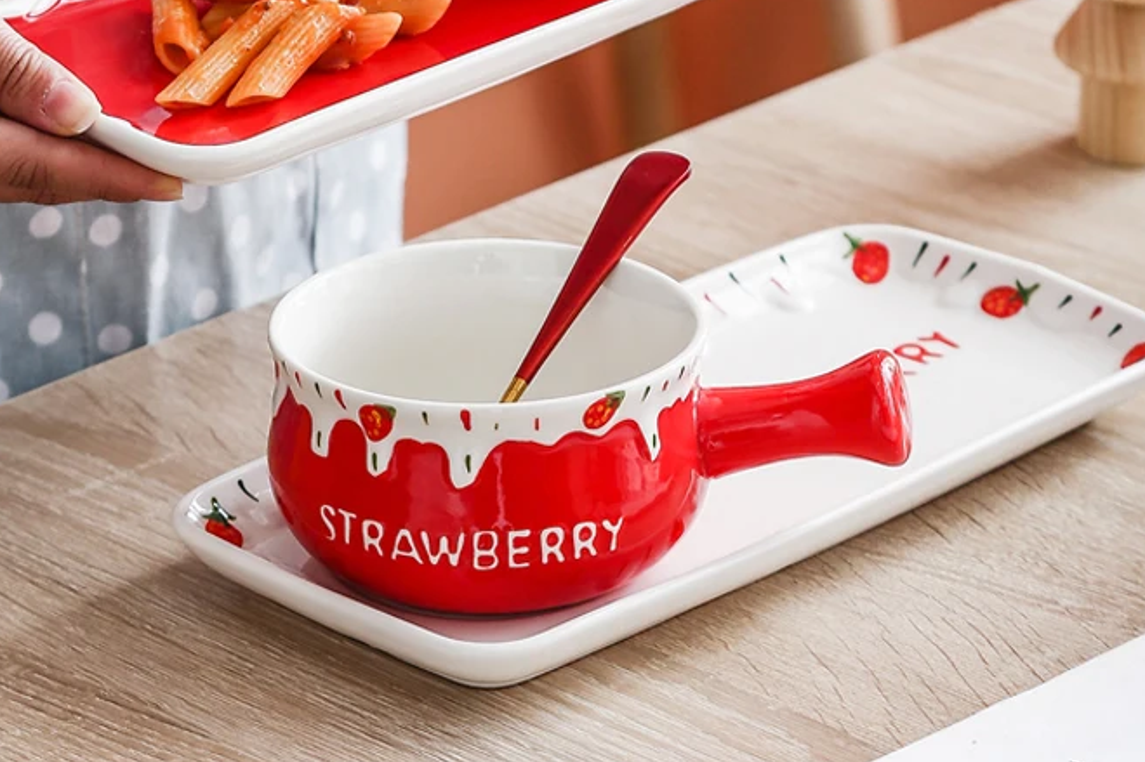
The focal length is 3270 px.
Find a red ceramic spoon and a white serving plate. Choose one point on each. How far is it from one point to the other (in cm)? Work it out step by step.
Red ceramic spoon: pixel (603, 250), depth ~ 90.9 cm
White serving plate: pixel (779, 504), depth ~ 92.4 cm
Difference across the image ~ 8.8 cm
Depth difference = 92.4 - 90.9 = 1.5 cm
Total distance = sqrt(difference across the image**2 + depth difference**2) = sqrt(8.8**2 + 1.5**2) = 8.9 cm
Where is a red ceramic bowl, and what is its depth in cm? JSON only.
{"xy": [534, 459], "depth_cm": 85.1}
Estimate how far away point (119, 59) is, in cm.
99.1
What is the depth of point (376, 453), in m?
0.860
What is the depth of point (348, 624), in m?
0.879
